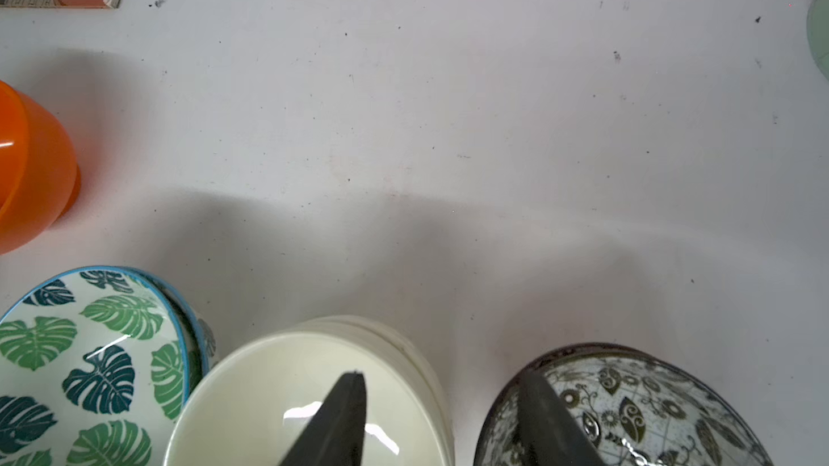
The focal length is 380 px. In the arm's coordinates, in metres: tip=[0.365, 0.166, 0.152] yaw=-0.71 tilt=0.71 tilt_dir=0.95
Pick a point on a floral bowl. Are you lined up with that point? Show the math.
Floral bowl: at (88, 366)
Spot straight below the gripper: (455, 327)
Gap right in the picture: about -0.212 m
Gap up in the picture: about -0.022 m
Picture right, in the arm's axes = (cos(yaw), sin(yaw)) = (cos(-0.71), sin(-0.71)) = (0.758, -0.652)
Picture up, in the arm's axes = (-sin(yaw), cos(yaw)) = (0.652, 0.758)
Move = gap right * picture right + gap up * picture up = -0.212 * (0.758, -0.652) + (-0.022) * (0.652, 0.758) = (-0.175, 0.122) m
Goal = tip + move = (0.365, 0.166) + (-0.175, 0.122) = (0.190, 0.288) m
Distance to move = sqrt((-0.175)^2 + 0.122^2) = 0.213 m
Lined up (within 0.02 m)? 0.213 >= 0.02, so no
